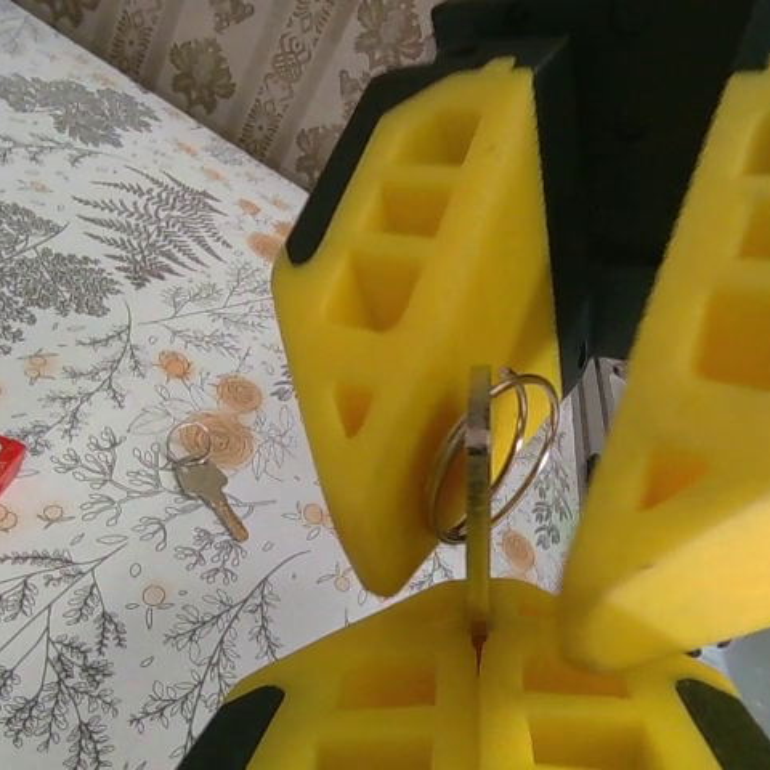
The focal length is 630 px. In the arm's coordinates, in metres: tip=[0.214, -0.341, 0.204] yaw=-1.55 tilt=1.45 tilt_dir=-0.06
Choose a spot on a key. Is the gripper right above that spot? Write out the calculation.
Key: at (475, 482)
Where the gripper would land: (477, 614)
Error right in the picture ≈ -0.019 m
Error up in the picture ≈ -0.009 m (as if seen from straight overhead; perspective puts the point's pixel above the landing spot)
Picture right, in the arm's axes = (cos(yaw), sin(yaw)) = (cos(-1.55), sin(-1.55)) = (0.021, -1.000)
Picture up, in the arm's axes = (-sin(yaw), cos(yaw)) = (1.000, 0.021)
Move = error right × picture right + error up × picture up = -0.019 × (0.021, -1.000) + (-0.009) × (1.000, 0.021) = (-0.009, 0.019) m
New position = tip + move = (0.214, -0.341) + (-0.009, 0.019) = (0.205, -0.322) m
Distance to move = √((-0.009)² + 0.019²) = 0.021 m
Lined up (within 0.02 m)? 0.021 ≥ 0.02, so no
